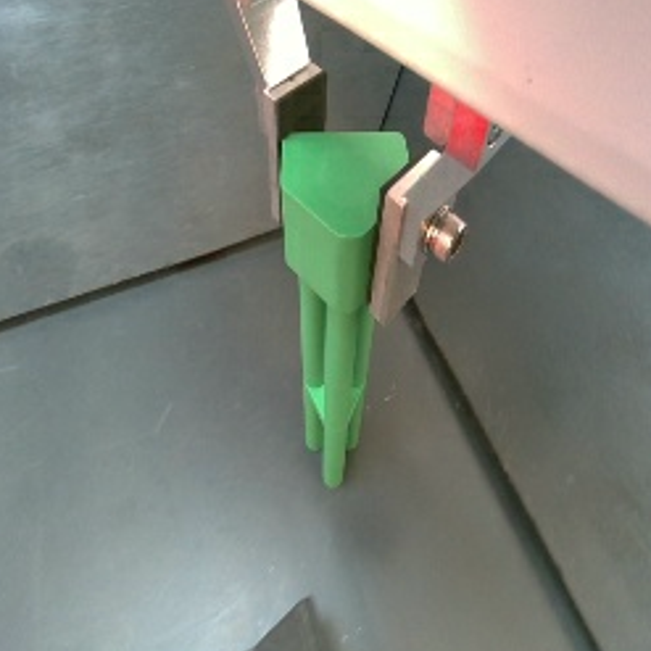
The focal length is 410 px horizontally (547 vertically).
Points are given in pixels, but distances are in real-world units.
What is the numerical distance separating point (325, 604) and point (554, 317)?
0.166 m

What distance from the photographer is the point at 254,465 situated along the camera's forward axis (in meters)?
0.241

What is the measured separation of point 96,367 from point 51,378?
29 millimetres

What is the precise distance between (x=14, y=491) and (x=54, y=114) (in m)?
0.186

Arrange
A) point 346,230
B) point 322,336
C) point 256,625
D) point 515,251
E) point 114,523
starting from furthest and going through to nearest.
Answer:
point 515,251 → point 114,523 → point 256,625 → point 322,336 → point 346,230

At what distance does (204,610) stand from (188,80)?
0.855ft

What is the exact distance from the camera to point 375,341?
0.284m

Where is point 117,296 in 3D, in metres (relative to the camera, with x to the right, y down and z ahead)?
(-0.155, -0.016, 0.302)

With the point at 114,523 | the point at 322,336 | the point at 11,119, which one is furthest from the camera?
the point at 11,119

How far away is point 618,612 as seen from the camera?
18.6 centimetres

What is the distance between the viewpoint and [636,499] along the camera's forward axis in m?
0.189

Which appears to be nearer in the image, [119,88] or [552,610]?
[552,610]

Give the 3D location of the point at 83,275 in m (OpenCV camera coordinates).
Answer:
(-0.175, -0.027, 0.292)

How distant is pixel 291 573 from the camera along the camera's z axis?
0.698 feet

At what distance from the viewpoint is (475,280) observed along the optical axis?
0.849ft

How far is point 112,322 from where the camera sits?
0.291 meters

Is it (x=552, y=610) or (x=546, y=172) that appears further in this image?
(x=546, y=172)

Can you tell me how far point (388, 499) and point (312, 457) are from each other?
0.155 feet

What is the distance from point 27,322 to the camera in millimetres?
290

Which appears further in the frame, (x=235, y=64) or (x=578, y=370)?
(x=235, y=64)

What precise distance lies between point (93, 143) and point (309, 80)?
22.0cm

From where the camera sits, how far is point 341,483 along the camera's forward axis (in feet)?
0.773

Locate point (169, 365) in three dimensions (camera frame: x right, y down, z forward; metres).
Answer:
(-0.104, 0.020, 0.274)
